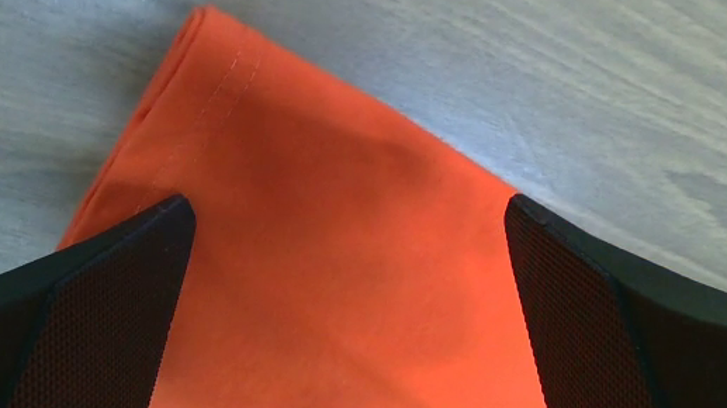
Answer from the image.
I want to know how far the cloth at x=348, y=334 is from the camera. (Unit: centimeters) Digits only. 17.3
